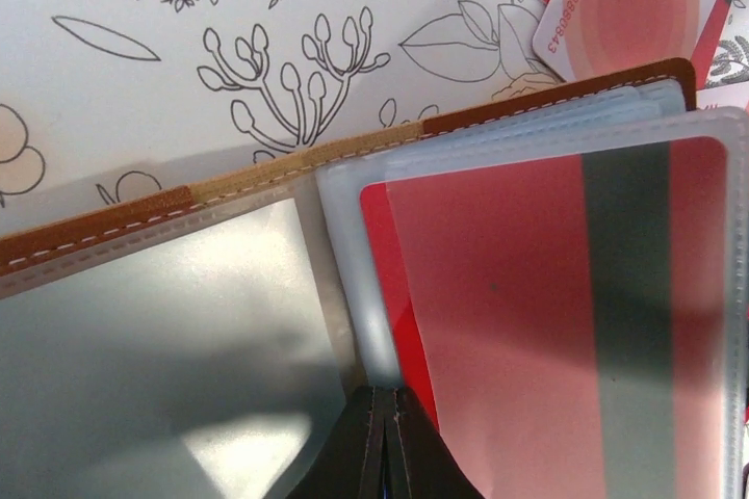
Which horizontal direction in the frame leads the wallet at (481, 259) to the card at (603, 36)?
right
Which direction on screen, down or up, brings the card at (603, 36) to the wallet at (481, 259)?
down
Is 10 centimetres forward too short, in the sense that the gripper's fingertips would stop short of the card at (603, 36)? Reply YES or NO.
NO
